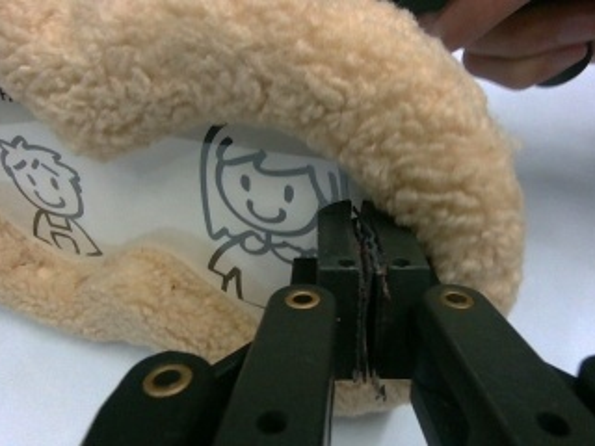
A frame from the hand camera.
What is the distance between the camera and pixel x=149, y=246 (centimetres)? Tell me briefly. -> About 14.4 cm from the camera.
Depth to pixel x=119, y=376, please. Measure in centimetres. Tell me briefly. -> 15.8 cm.
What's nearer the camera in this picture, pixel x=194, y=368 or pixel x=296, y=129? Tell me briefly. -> Pixel x=194, y=368, I think.
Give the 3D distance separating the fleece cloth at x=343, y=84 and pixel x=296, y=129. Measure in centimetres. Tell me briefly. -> About 1.3 cm apart.
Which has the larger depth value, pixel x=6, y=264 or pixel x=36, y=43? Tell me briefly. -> That would be pixel x=6, y=264.
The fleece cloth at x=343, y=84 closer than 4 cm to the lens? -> No
